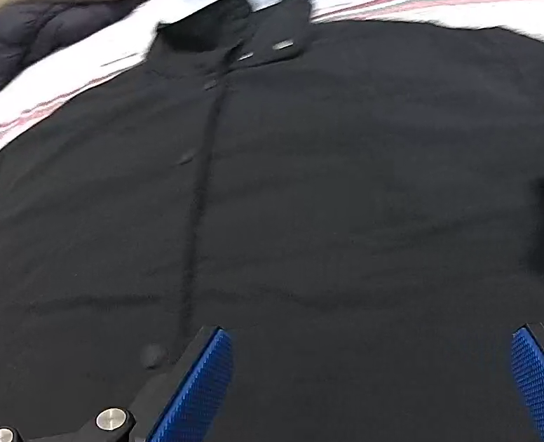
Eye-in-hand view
**Question:** Give the depth of the spot at pixel (80,393) relative to the camera. Tell me briefly.
**Answer:** 204 millimeters from the camera.

**Question:** 700 millimeters — is the spot at pixel (161,127) closer than that to the camera?
**Answer:** Yes

**Question:** distance the spot at pixel (45,104) and the spot at pixel (94,150)
Tell me briefly.
**Answer:** Roughly 261 millimeters.

**Question:** Estimate how far from the lens the spot at pixel (47,104) is. Answer in a sentence.
**Answer:** The spot at pixel (47,104) sits about 549 millimeters away.

**Question:** So how far away from us is the spot at pixel (451,396) in this picture? Answer in a sentence.
**Answer:** The spot at pixel (451,396) sits about 154 millimeters away.

**Question:** Is the spot at pixel (45,104) located more distant from the camera compared to the spot at pixel (240,354)?
**Answer:** Yes

**Question:** What's the range from the camera to the spot at pixel (94,150)? Answer in a sentence.
**Answer:** It's roughly 376 millimeters from the lens.

